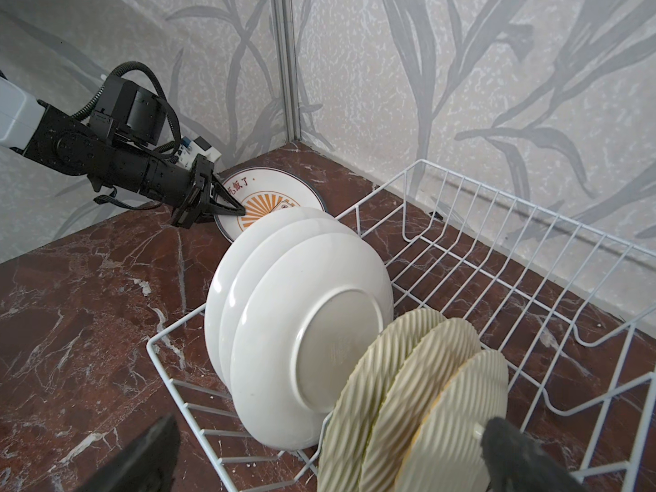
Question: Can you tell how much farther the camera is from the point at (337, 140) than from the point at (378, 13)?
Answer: About 21.6 cm.

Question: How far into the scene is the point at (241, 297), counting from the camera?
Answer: About 24.7 cm.

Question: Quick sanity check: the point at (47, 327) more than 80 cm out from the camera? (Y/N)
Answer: N.

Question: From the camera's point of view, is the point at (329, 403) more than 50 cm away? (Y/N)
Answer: N.

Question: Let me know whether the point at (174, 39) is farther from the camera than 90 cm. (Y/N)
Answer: N.

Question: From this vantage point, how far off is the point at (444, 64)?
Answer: About 50.1 cm.

